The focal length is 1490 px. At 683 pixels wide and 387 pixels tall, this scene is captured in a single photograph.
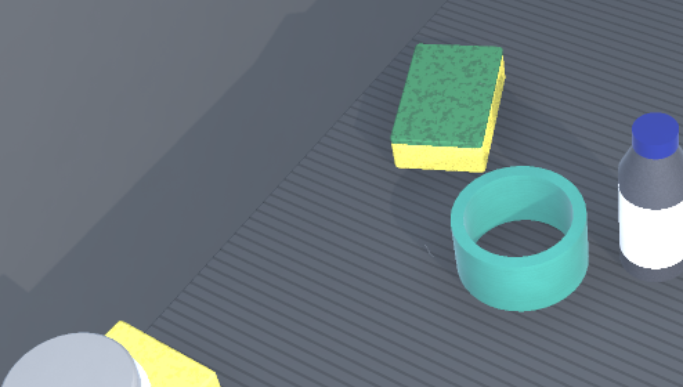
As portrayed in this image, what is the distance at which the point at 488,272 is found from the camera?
39.81 inches

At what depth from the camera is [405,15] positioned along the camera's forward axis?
1649 millimetres

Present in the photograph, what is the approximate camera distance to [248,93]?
145.0 centimetres

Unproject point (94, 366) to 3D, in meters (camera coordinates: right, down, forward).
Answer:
(-0.143, 0.101, 0.864)

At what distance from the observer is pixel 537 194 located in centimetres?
106.4

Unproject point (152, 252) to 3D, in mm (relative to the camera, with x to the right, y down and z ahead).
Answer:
(-179, 56, 1412)

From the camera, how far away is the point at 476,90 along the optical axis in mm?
1141

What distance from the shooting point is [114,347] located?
34.30 inches

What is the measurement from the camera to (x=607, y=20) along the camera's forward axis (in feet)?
4.008

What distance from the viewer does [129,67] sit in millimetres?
1289

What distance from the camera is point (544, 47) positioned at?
3.972 ft

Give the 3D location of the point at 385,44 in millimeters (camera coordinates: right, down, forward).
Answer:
(48, -163, 1634)
